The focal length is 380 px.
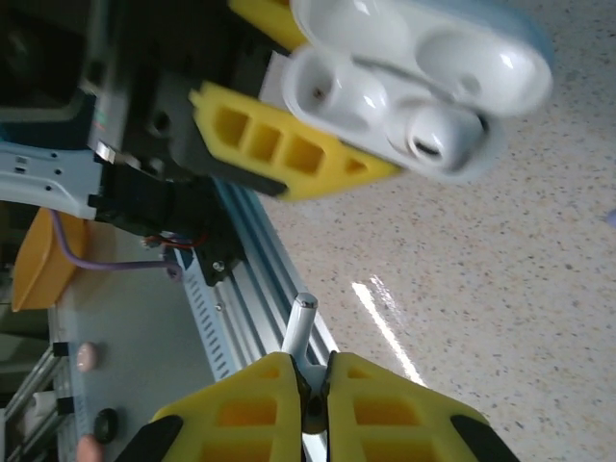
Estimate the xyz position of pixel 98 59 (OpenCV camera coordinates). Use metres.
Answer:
(-0.064, -0.054, 0.114)

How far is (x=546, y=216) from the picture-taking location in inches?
10.33

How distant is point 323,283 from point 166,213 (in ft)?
0.682

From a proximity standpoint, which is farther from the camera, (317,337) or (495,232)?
(317,337)

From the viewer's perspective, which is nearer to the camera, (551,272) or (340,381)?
(340,381)

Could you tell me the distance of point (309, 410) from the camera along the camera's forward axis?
8.0 cm

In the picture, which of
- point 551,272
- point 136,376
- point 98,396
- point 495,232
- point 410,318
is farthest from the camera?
point 98,396

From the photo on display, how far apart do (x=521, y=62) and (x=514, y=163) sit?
23.7 centimetres

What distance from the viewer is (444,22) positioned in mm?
76

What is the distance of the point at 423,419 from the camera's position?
62 millimetres

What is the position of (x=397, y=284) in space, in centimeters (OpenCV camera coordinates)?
(7.6, 4.3, 32.4)

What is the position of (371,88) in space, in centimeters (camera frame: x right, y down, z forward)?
(1.6, -3.8, 9.8)

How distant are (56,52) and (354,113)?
8.8 cm

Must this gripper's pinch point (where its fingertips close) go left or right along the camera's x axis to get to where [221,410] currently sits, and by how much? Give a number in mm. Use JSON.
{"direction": "left", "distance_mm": 17}

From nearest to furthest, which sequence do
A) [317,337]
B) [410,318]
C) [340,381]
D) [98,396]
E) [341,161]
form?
[340,381] < [341,161] < [410,318] < [317,337] < [98,396]

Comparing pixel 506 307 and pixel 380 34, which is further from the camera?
pixel 506 307

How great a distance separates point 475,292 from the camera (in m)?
0.283

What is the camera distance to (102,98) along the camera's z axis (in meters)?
0.118

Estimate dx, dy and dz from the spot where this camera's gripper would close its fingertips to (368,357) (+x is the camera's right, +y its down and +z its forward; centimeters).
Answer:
(5.0, 7.3, 23.6)

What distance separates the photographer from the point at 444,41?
0.081 meters

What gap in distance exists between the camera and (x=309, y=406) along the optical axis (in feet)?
0.264

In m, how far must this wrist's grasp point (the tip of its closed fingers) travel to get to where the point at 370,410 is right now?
0.026

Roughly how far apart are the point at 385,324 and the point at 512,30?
0.279 meters

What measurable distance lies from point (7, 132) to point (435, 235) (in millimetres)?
408

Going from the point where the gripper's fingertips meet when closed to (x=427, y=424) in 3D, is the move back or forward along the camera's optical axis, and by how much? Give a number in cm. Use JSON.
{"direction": "back", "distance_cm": 3.4}

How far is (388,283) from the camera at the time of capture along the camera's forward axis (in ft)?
1.083

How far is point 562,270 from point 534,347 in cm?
5.5
